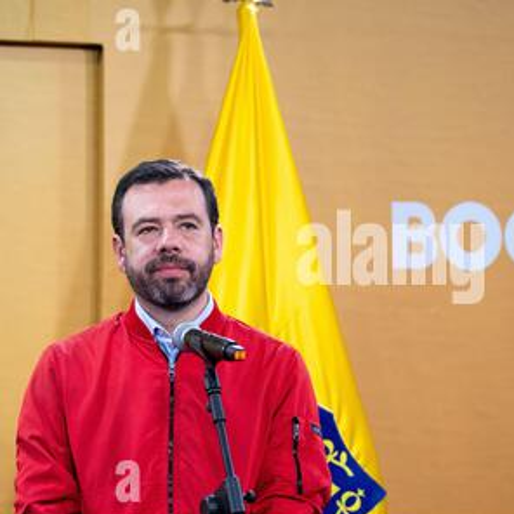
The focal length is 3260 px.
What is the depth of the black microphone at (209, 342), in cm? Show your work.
Edge pixels: (174, 334), (244, 359)
Real size parallel to the image plane ≈ 10.3 cm
Size in the image = √((244 - 174)² + (359 - 334)²) = 74 px
Distance from the camera = focal length · real size / size in the image = 3260 · 10.3 / 74 = 453.8 cm
